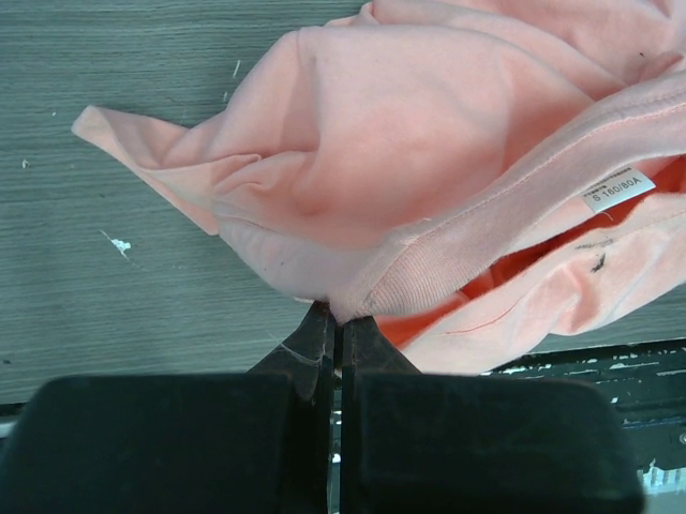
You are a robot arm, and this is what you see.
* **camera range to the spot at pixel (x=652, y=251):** 0.224 m
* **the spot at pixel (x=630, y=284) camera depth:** 0.231 m
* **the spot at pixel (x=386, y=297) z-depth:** 0.132 m
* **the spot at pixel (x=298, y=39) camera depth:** 0.191 m
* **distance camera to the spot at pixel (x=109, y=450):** 0.030 m
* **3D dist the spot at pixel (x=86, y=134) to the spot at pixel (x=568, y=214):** 0.256 m
